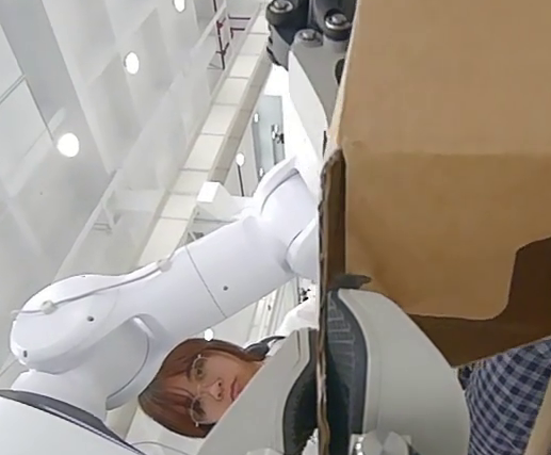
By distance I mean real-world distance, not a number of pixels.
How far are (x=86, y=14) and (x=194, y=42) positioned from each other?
1.86m

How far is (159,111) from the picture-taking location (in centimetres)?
645.5

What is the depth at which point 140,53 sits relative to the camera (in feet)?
20.51

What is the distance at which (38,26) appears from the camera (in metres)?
4.89

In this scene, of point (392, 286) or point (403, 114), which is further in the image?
point (392, 286)

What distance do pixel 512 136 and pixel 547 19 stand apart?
3.8cm

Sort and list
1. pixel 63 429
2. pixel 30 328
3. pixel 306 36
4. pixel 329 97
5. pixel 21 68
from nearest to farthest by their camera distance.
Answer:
pixel 329 97
pixel 306 36
pixel 63 429
pixel 30 328
pixel 21 68

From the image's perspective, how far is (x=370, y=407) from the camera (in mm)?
89

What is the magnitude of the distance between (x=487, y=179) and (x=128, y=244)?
19.505 ft

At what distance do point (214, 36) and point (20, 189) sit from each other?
3592mm

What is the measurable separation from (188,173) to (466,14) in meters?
6.55

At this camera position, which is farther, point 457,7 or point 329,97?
point 329,97

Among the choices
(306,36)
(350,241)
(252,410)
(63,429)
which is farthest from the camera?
(63,429)

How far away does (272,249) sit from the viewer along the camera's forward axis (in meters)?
0.49

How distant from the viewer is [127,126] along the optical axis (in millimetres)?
6068

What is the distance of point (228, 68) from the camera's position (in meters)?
7.28

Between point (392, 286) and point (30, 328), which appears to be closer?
point (392, 286)

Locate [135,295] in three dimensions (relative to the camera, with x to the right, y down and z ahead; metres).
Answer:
(-0.137, 0.069, 0.514)

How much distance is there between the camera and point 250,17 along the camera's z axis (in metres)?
7.37

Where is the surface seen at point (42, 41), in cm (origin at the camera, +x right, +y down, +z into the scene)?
(-199.4, -156.9, 494.3)

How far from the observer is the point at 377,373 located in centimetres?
9.2

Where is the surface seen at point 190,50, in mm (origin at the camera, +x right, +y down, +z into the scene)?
(-1048, -2160, 7013)
